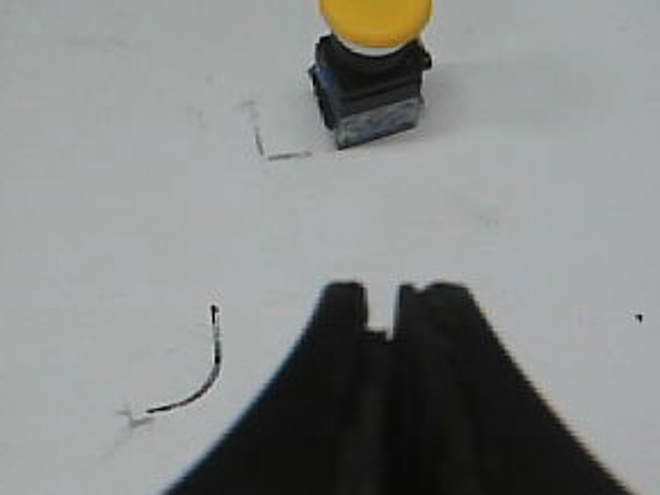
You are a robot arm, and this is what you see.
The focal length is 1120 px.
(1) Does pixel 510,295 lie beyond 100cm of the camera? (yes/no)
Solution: no
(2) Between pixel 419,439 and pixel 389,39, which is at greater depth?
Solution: pixel 389,39
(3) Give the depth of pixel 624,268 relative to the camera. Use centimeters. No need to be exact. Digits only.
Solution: 41
